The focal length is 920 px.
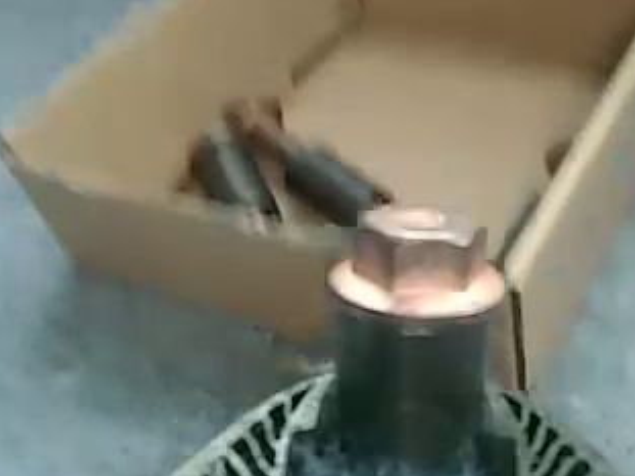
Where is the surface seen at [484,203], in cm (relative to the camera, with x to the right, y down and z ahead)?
(5.1, -1.1, 27.7)

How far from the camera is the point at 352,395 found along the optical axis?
0.350 ft

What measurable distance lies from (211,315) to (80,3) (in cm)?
20.9

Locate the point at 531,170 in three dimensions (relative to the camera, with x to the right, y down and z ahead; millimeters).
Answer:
(67, -21, 283)

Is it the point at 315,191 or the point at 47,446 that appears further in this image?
the point at 315,191

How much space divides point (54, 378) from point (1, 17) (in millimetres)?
217

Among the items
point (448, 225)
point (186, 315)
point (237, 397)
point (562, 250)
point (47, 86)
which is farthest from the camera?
point (47, 86)

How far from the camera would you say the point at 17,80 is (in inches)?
15.11

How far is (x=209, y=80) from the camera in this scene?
12.13 inches

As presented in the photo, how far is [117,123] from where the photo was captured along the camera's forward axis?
0.937ft

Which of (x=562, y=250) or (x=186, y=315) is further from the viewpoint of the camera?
(x=186, y=315)

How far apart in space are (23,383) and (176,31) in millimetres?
114

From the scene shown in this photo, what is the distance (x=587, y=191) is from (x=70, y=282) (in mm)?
159

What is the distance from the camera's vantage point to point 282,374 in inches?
9.77

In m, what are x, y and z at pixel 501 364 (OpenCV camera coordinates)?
(0.042, 0.029, 0.210)

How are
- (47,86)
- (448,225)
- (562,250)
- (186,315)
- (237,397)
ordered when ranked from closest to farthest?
1. (448,225)
2. (562,250)
3. (237,397)
4. (186,315)
5. (47,86)

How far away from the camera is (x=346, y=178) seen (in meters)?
0.272

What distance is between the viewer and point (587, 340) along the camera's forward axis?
0.234 meters

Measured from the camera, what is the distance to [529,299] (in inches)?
7.82

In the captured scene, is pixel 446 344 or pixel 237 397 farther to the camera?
pixel 237 397

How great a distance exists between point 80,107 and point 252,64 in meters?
0.067

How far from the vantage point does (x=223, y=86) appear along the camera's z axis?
312 millimetres

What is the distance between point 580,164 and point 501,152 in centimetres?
8.3
